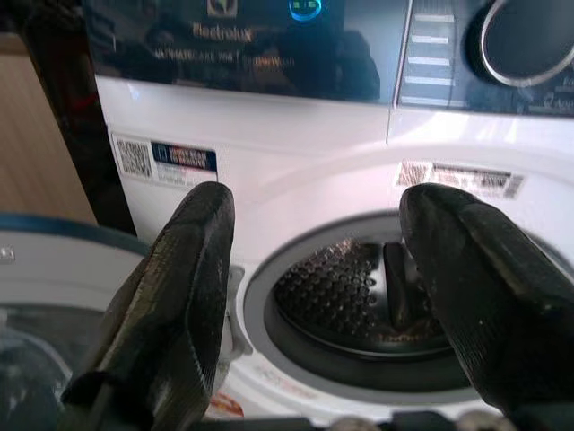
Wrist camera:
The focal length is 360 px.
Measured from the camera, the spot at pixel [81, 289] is twenty-nine centimetres away.
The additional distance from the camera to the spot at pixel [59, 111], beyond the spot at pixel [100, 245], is sixteen centimetres.
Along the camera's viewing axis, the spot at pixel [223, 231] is eight centimetres out.
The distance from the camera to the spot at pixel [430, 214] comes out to nine centimetres.
